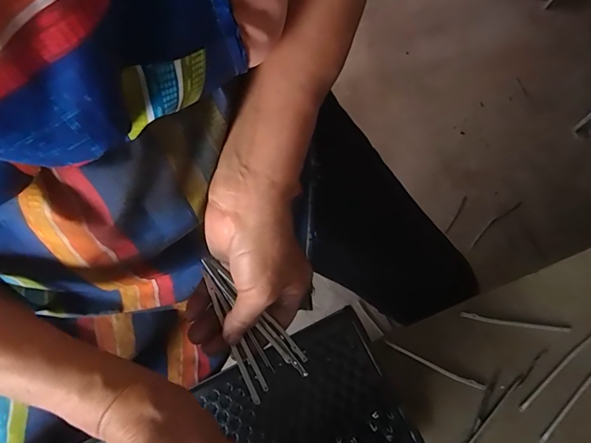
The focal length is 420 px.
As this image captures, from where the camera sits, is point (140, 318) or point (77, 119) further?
point (140, 318)

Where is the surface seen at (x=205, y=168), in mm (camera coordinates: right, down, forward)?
(-63, -37, 292)

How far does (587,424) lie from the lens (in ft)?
1.332

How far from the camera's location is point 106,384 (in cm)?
26.3

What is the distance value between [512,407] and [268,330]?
0.267 metres

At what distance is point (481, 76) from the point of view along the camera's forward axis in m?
1.009

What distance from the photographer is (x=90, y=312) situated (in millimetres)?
402

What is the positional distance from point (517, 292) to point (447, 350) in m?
0.095

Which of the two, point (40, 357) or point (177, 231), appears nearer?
point (40, 357)

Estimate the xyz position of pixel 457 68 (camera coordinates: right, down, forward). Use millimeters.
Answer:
(395, -373, 1018)

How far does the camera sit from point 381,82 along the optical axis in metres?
1.032

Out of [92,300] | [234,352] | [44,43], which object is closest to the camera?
[44,43]

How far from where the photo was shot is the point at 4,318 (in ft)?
0.883

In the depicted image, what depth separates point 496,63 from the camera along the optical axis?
1010 millimetres

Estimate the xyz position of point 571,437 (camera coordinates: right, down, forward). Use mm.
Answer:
(268, 209, 404)

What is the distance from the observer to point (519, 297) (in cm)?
42.6

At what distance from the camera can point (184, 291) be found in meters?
0.415

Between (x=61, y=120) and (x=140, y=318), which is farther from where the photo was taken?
(x=140, y=318)

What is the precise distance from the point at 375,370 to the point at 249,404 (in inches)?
4.20

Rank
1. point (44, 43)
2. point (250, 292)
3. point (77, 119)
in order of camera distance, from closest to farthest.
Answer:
point (44, 43)
point (77, 119)
point (250, 292)

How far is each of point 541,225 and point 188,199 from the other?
932 mm

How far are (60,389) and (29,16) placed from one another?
22.2 centimetres

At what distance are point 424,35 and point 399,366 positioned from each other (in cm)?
89.0
